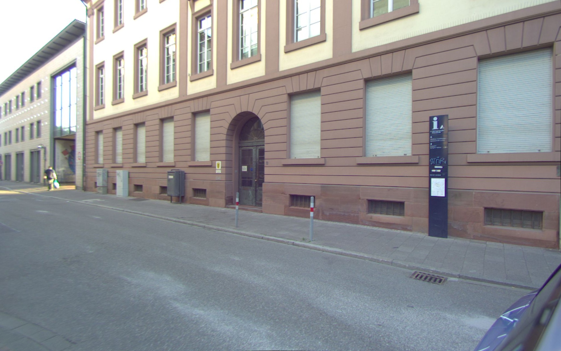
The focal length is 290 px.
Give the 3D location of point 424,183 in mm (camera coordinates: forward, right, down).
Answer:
(7365, 3742, 280)

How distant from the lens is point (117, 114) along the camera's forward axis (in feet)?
57.9

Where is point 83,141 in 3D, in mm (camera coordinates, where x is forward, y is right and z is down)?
(21018, -14001, -2168)

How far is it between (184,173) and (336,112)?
7.81 meters

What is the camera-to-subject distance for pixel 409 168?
7607 millimetres

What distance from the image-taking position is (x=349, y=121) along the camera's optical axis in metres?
8.58

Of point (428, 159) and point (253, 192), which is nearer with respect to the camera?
point (428, 159)

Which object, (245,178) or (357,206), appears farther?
(245,178)

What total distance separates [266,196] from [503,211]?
6749 millimetres

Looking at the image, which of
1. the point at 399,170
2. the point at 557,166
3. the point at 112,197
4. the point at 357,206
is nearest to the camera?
the point at 557,166

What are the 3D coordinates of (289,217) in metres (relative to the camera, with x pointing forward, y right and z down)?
(9.39, 0.41, 1.40)

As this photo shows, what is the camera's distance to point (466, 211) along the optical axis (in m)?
6.78

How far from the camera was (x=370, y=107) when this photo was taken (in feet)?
27.7

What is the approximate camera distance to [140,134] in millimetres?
16448

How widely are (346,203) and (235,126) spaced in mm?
5785

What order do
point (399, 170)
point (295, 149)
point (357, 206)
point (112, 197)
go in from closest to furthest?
point (399, 170) → point (357, 206) → point (295, 149) → point (112, 197)

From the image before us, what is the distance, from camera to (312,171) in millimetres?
9374

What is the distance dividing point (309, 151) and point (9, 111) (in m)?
43.4

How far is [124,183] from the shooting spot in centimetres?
1658

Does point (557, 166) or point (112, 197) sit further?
point (112, 197)

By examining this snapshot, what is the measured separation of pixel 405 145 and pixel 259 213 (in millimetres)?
5164

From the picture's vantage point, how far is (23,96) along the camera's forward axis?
3225cm

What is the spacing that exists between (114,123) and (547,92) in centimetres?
1981
